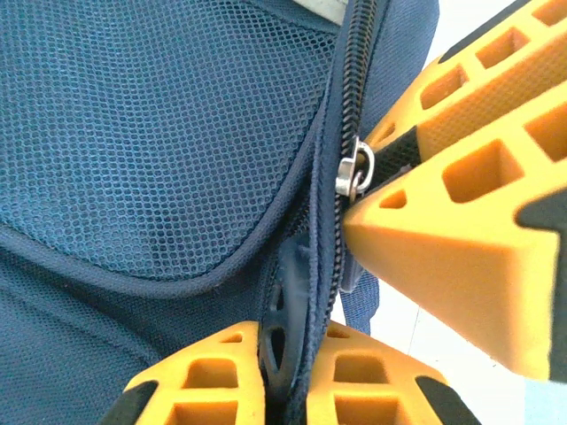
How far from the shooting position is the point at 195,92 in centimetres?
12.4

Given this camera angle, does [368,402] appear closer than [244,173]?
Yes

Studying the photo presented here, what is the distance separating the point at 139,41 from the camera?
13.2 cm

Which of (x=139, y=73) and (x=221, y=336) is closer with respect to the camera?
(x=221, y=336)

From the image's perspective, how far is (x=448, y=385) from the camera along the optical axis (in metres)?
0.061

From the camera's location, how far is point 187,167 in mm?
116

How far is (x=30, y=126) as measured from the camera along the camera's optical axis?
11.7 cm

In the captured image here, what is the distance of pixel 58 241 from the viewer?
10.7cm

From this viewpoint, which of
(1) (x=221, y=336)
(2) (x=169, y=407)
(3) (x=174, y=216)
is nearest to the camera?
(2) (x=169, y=407)

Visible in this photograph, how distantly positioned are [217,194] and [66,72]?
0.237 ft

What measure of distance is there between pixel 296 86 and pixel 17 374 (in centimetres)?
14.1

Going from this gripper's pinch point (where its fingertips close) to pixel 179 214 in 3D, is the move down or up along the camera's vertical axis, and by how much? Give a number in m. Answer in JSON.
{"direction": "up", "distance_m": 0.034}

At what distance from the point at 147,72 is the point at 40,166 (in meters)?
0.050

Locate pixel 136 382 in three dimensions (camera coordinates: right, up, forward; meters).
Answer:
(-0.026, -0.031, 0.063)

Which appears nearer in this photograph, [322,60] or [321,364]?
[321,364]

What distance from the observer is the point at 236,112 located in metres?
0.120

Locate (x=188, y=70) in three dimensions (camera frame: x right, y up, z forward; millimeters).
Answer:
(-34, 52, 127)

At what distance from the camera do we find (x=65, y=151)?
115 millimetres

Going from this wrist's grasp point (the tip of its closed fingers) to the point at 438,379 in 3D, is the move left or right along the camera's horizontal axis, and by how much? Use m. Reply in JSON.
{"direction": "right", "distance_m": 0.026}

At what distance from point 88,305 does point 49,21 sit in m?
0.108

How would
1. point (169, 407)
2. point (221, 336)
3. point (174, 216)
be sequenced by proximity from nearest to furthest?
point (169, 407) < point (221, 336) < point (174, 216)

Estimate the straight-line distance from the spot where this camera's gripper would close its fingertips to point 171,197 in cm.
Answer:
5.8

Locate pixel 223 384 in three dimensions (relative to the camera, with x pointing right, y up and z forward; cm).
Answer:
(-1.2, -3.6, 7.2)

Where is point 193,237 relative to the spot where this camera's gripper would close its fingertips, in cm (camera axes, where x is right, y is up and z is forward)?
(-3.0, 2.6, 2.0)

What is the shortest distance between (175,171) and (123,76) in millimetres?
46

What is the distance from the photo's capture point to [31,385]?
0.120 meters

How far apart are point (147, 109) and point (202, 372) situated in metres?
0.094
